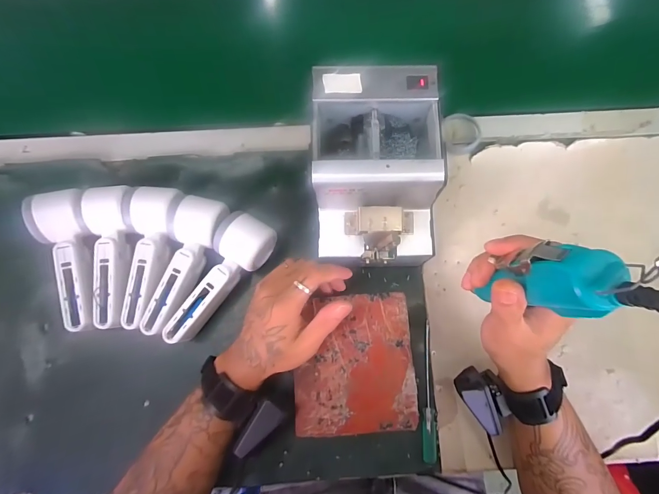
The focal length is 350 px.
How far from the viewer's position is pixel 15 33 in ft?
3.150

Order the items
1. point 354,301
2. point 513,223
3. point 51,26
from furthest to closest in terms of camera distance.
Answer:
1. point 51,26
2. point 513,223
3. point 354,301

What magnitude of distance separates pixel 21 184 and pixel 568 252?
610 mm

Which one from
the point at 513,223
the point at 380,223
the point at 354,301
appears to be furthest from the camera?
the point at 513,223

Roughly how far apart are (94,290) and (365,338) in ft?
0.998

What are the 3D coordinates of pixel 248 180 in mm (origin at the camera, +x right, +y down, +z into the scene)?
(-104, -87, 465)

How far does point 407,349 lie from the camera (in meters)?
0.374

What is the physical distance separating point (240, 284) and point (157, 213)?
0.403 feet

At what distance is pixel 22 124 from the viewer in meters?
0.958

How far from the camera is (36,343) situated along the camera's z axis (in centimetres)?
42.6

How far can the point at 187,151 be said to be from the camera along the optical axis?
0.472 m

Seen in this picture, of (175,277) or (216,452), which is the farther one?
(175,277)

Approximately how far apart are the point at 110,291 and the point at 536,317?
0.431m

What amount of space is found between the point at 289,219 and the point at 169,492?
320 mm

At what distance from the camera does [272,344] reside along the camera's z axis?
0.339m

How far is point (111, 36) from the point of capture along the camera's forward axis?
1166 mm

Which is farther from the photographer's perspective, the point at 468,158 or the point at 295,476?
the point at 468,158

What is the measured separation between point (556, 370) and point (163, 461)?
0.388m

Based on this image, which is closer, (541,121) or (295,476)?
(295,476)

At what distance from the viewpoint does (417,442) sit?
385mm

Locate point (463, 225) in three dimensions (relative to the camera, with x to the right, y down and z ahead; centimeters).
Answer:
(17.7, -2.9, 44.0)

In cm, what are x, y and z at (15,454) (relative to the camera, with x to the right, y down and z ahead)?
(-34.4, 22.9, 41.2)

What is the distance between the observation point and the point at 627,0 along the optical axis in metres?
0.957
